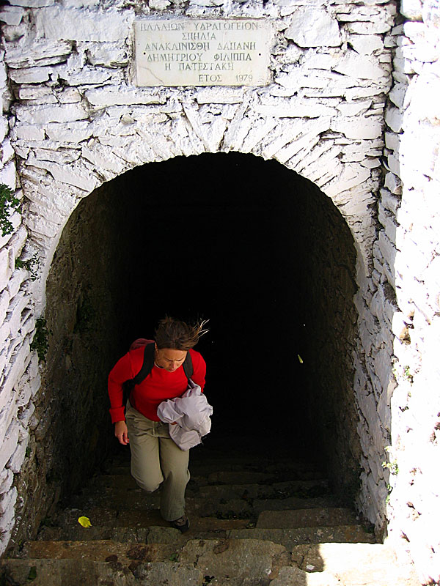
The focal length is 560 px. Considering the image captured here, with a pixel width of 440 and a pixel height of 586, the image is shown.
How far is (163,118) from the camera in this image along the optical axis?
3.02 metres

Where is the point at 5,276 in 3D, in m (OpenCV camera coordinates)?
(-1.13, -0.09, 2.95)

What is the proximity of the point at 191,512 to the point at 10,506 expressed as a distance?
139cm

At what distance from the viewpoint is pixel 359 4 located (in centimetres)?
284

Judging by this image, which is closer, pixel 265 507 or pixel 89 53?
pixel 89 53

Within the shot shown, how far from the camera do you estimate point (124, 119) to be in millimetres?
3016

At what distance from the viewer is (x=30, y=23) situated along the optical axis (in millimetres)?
2824

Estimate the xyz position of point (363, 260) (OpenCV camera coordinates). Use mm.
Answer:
(885, -201, 3451)

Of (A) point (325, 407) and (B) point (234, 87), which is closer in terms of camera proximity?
(B) point (234, 87)

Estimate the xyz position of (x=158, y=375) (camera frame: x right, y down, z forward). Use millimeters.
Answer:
(-358, 476, 3229)

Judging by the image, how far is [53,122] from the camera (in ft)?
9.87

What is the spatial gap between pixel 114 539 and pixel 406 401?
76.5 inches

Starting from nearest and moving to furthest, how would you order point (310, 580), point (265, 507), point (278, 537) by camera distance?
1. point (310, 580)
2. point (278, 537)
3. point (265, 507)

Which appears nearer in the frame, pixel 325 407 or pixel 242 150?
pixel 242 150

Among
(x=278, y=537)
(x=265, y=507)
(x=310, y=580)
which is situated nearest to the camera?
(x=310, y=580)

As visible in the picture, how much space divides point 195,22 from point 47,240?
1.45 metres

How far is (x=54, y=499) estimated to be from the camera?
12.2 feet

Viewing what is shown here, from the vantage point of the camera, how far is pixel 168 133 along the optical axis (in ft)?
9.98

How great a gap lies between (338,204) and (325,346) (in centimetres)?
167

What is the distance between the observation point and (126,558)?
3.00 metres

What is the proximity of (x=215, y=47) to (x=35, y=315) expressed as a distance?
1836mm

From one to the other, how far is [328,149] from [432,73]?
0.73 meters

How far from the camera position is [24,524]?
319 centimetres
